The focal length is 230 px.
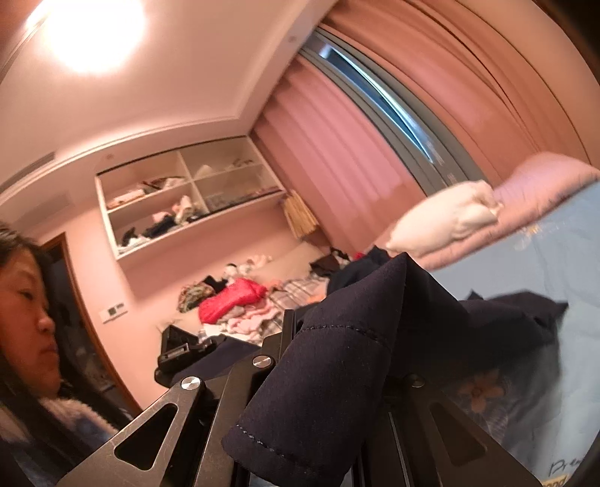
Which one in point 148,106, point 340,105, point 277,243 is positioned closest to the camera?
point 148,106

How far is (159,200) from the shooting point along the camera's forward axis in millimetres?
1366

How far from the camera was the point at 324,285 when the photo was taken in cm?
133.5

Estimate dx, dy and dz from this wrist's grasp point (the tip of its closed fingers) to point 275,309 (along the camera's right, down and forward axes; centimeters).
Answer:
(-12.6, 22.0, 102.4)

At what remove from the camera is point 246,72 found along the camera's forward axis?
1.236 m

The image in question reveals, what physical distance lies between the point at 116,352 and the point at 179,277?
2.241 feet

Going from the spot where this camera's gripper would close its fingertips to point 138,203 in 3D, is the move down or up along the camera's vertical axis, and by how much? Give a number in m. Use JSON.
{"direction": "up", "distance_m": 0.397}

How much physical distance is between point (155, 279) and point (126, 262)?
0.243 meters

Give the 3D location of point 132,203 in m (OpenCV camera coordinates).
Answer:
(-1.080, -0.355, 1.184)

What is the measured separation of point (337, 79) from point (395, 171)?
32.17 inches

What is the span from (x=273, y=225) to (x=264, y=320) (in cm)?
102.7

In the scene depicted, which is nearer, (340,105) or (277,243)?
(340,105)

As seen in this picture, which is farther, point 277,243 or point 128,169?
point 277,243

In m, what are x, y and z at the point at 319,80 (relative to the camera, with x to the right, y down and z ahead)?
(0.140, -1.346, 1.377)

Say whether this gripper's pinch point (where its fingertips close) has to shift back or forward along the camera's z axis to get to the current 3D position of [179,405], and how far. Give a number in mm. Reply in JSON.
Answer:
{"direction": "back", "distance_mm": 74}

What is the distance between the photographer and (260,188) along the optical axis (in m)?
1.898

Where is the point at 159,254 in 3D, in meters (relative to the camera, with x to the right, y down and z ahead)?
(-0.967, -0.029, 1.387)

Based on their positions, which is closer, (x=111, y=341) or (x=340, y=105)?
(x=111, y=341)

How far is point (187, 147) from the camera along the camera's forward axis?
1570 mm

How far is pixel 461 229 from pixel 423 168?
938 millimetres

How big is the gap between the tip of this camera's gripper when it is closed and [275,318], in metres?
1.020

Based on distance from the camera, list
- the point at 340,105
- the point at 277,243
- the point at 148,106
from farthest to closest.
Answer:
1. the point at 277,243
2. the point at 340,105
3. the point at 148,106

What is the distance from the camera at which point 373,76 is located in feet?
4.090

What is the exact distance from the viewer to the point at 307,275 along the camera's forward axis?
158.6 cm

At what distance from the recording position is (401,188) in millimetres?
1401

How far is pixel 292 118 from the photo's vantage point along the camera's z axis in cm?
165.2

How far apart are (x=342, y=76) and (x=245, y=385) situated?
187.9cm
